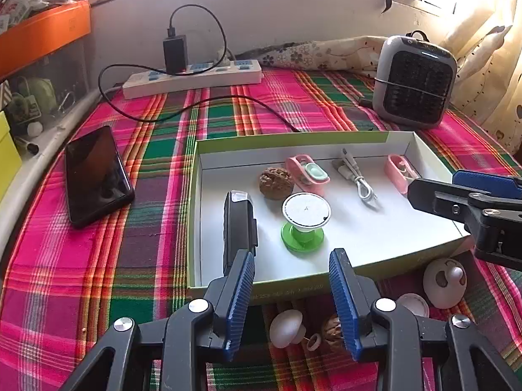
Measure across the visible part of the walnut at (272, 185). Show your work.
Physical span ≈ 2.8 cm
Endpoints: (262, 194), (288, 173)
Span in the image = √((288 - 262)² + (194 - 173)²) = 33 px
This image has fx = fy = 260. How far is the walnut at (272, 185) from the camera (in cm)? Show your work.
Distance = focal length × physical span / span in the image = 260 × 2.8 / 33 = 22.1 cm
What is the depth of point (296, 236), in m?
0.190
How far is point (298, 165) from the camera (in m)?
0.229
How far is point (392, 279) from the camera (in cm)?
17.8
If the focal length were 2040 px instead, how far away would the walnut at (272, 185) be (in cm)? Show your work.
Distance = focal length × physical span / span in the image = 2040 × 2.8 / 33 = 173.1 cm
